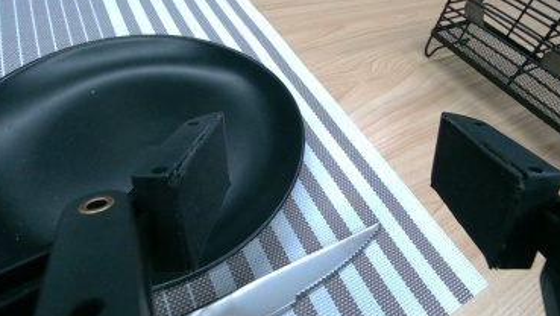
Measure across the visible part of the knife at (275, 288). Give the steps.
Actual size ≈ 2.1 cm
Edges: (268, 273), (286, 309)
Size in the image = √((286 − 268)² + (309 − 273)²) = 40 px
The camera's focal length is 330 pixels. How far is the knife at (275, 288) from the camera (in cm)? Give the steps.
Depth = focal length × actual size ÷ size in the image = 330 × 2.1 ÷ 40 = 17.3 cm
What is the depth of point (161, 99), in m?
0.262
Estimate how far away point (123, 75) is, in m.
0.269
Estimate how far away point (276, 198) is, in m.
0.199
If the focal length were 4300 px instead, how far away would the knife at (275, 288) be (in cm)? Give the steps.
Depth = focal length × actual size ÷ size in the image = 4300 × 2.1 ÷ 40 = 225.8 cm
